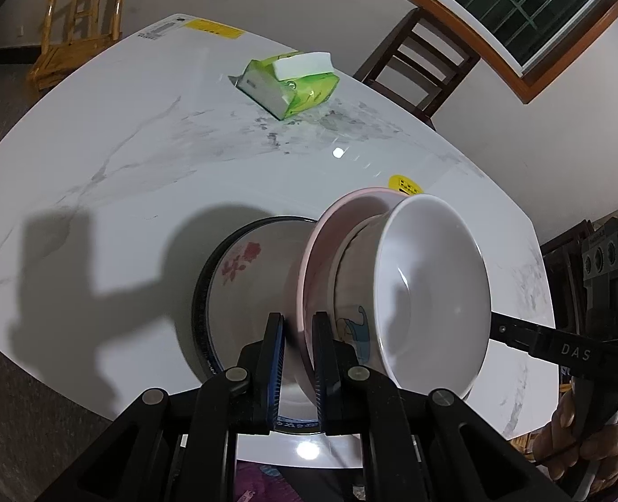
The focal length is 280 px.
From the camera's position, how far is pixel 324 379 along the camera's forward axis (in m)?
0.08

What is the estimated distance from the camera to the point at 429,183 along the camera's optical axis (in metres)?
0.48

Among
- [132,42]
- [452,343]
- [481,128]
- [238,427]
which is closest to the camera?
[238,427]

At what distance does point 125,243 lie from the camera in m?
0.22

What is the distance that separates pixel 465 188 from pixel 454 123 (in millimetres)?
804

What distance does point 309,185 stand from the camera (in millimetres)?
342

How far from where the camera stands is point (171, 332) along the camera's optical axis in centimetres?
20.7

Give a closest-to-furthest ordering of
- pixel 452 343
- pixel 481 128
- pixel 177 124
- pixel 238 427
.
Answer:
pixel 238 427
pixel 452 343
pixel 177 124
pixel 481 128

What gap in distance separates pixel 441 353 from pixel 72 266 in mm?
310

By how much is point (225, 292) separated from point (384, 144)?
406mm

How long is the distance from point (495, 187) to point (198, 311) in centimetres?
85.8

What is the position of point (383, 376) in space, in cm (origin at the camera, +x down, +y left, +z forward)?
(3.8, -2.3, 7.7)

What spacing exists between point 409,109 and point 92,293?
3.997 ft

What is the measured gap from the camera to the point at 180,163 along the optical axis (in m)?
0.28

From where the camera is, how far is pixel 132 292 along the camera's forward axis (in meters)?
0.20

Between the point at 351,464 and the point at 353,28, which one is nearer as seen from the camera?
the point at 351,464

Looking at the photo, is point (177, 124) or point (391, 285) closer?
point (391, 285)

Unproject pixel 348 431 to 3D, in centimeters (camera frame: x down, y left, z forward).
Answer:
(5.0, -1.1, 6.4)

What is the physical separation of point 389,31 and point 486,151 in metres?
0.82

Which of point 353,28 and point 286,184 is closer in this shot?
point 286,184

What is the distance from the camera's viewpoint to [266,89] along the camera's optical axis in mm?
346

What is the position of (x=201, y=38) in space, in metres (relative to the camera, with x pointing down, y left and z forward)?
(-0.426, 0.213, 0.402)

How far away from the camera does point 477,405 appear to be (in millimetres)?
315
